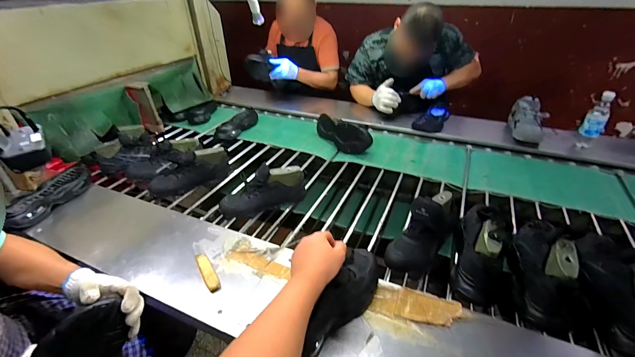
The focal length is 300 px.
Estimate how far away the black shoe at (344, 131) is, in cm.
124.6
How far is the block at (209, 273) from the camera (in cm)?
70.3
